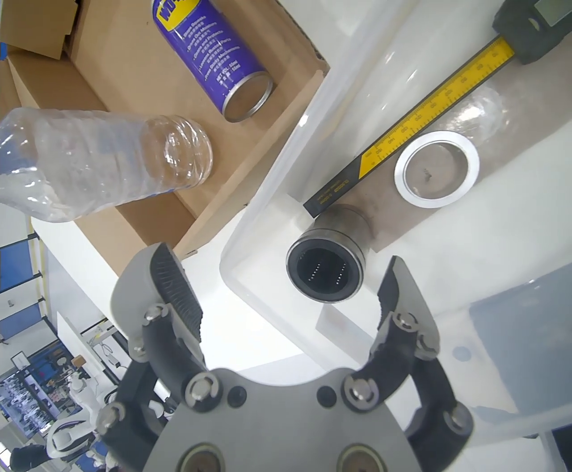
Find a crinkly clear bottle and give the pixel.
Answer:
[89,156]

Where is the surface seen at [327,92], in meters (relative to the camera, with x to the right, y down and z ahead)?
(0.016, -0.056, 0.076)

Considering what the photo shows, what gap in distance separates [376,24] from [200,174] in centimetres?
18.3

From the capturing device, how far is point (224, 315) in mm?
326

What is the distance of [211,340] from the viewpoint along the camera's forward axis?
0.38 metres

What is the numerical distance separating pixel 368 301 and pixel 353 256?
0.11 metres

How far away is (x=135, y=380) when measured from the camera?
7.4cm

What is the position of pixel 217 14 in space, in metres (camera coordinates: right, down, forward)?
(-0.044, -0.156, 0.133)

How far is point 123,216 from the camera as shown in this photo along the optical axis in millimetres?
215

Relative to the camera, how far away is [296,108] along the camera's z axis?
0.351 ft

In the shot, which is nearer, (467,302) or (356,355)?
(356,355)

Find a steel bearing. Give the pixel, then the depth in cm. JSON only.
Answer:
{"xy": [328, 264], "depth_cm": 14.3}

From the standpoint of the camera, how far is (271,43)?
0.500 ft

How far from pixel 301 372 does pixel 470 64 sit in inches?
14.18

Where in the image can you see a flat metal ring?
(436,169)

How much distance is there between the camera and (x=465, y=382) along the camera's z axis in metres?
0.21

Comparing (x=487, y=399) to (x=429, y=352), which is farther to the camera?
(x=487, y=399)

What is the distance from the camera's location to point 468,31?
10.9 cm

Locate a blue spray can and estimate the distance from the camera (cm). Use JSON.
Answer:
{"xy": [214, 58], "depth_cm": 13.3}

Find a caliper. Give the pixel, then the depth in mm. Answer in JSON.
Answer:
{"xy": [423, 111], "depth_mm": 131}

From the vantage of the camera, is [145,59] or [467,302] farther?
[145,59]

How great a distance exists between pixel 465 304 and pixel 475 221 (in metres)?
0.07
